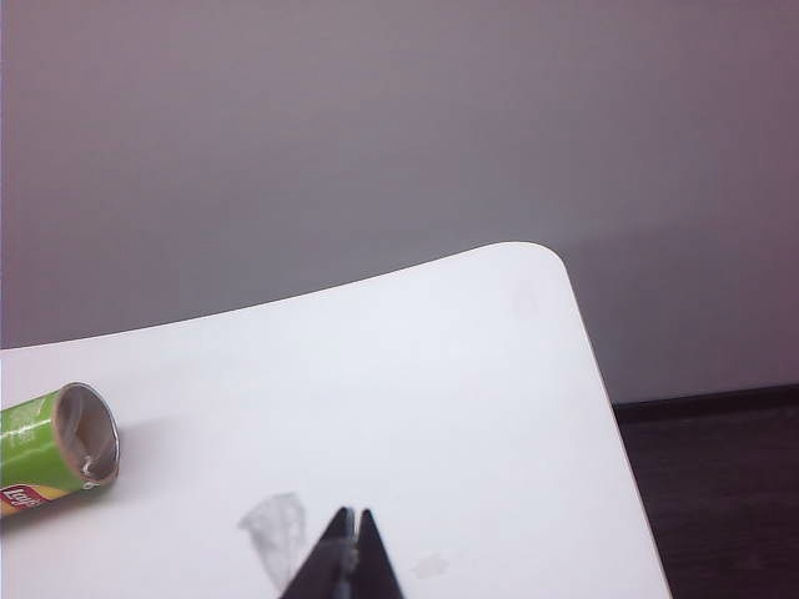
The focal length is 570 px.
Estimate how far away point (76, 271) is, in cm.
88.9
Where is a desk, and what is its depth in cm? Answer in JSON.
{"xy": [437, 376], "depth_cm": 39.2}
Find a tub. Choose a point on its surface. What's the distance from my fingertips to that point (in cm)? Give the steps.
Where the fingertips would meet: at (353, 518), depth ≈ 9.6 cm
Tub: at (44, 461), depth ≈ 34.5 cm
Forward = object depth − fingertip depth = 34.5 − 9.6 = 24.9 cm
Right of the fingertips ≈ -21.0 cm
Down from the fingertips ≈ 6.2 cm
Total distance = √(forward² + right² + down²) = √(24.9² + (-21.0)² + 6.2²) = 33.2 cm
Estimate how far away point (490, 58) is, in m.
0.643
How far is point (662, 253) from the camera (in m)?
0.829
